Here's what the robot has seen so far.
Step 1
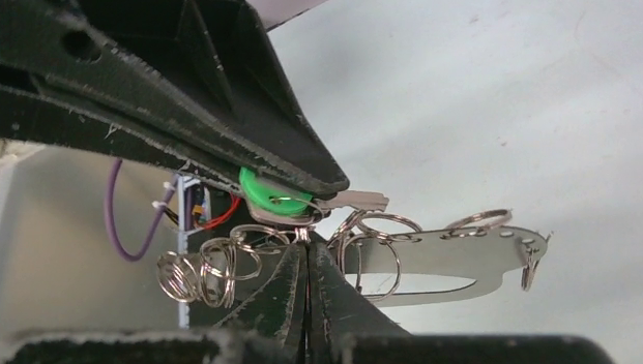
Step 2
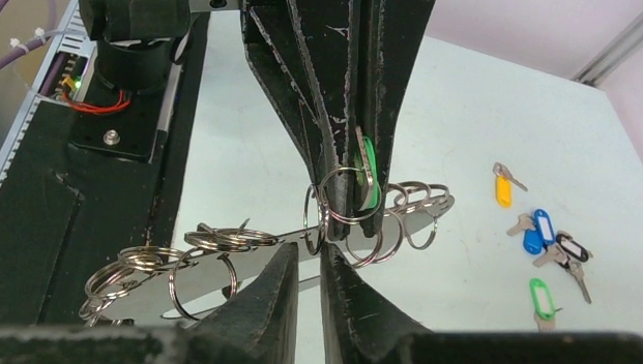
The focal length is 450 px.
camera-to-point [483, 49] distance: 825 mm
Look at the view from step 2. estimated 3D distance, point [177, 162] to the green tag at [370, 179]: 337 mm
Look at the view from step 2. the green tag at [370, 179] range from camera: 131 mm
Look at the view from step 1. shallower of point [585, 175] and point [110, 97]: point [110, 97]
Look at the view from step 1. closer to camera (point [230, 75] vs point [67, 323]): point [230, 75]
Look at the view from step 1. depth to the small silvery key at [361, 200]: 141 mm
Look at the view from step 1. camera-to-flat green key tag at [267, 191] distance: 126 mm
